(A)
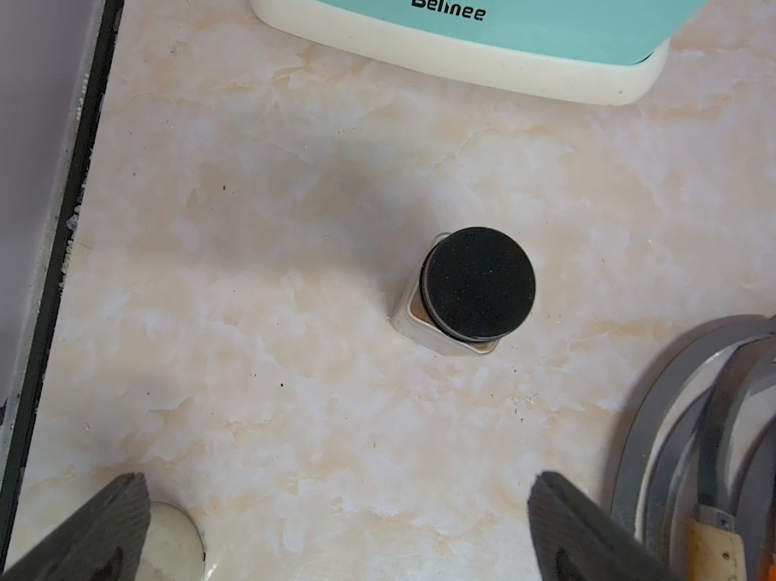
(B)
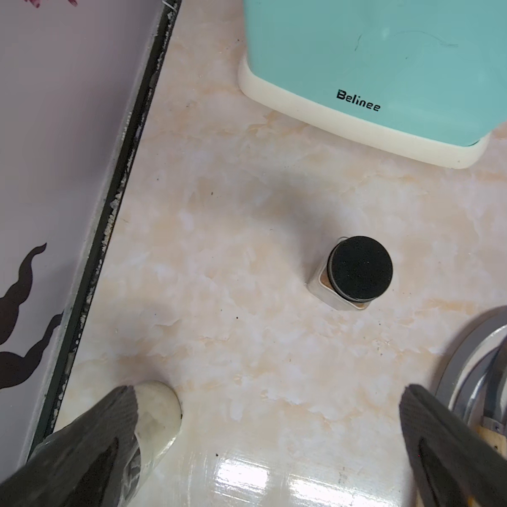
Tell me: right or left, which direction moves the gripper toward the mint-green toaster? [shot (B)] right
